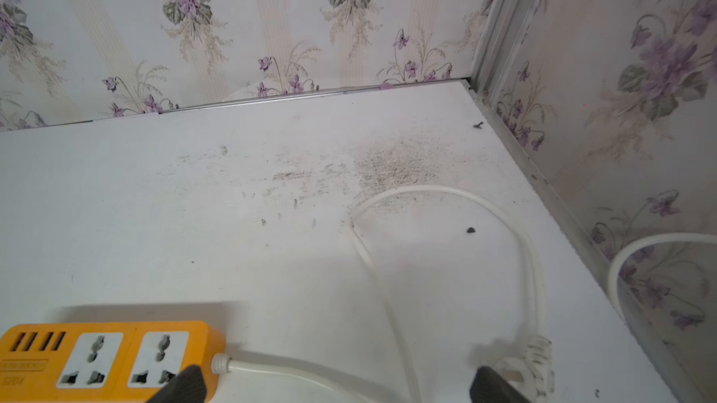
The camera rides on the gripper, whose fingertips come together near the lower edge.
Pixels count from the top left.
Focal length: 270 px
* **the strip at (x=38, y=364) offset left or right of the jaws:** Left 20.9 cm.
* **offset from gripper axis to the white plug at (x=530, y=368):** Right 13.6 cm, down 7.6 cm.
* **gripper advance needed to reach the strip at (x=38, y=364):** 6.7 cm.
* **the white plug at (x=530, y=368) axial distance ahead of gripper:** 6.5 cm.
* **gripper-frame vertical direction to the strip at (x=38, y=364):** Down.
